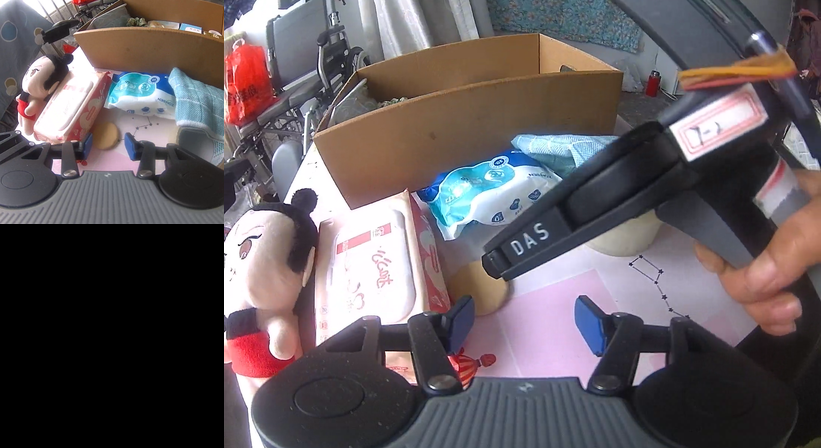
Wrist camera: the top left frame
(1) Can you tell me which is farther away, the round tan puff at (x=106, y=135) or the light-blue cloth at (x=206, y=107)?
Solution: The round tan puff
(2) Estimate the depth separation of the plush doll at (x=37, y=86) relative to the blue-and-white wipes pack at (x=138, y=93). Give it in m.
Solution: Around 0.056 m
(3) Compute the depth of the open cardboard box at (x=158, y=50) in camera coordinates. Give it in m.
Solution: Around 0.228 m
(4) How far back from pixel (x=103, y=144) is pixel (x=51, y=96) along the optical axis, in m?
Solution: Around 0.054 m
